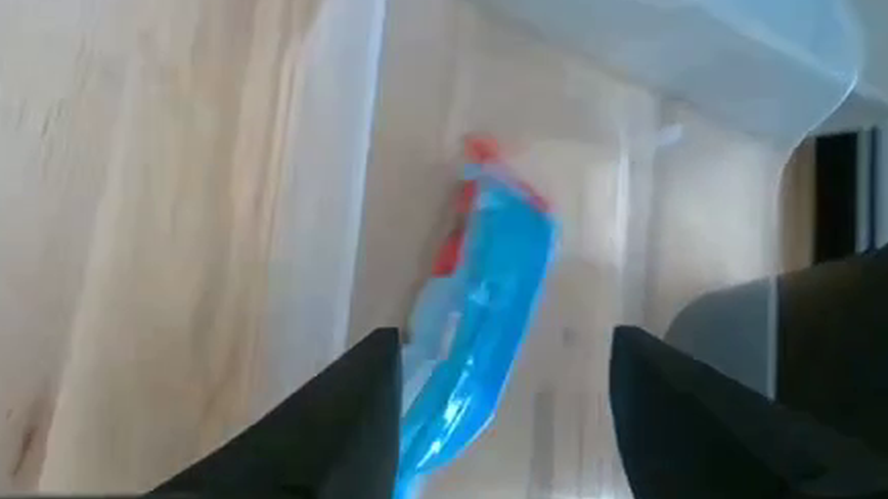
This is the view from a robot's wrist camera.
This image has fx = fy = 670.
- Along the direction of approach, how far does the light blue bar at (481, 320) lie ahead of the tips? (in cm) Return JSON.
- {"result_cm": 6.4}
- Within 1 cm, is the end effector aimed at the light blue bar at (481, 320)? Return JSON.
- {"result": false}
